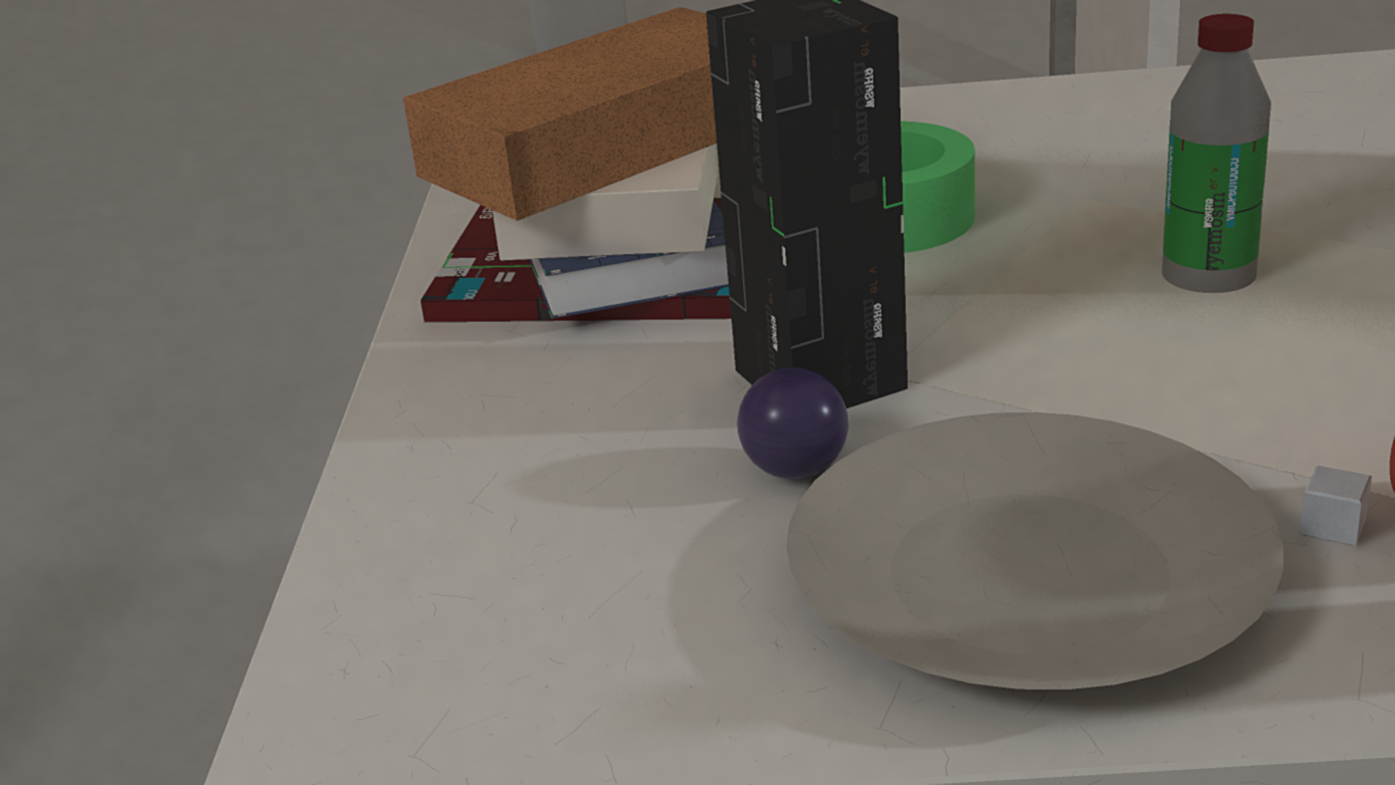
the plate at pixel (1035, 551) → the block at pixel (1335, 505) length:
5.4 in.
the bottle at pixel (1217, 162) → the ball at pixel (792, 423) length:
12.7 in.
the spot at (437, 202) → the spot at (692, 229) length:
11.8 in.
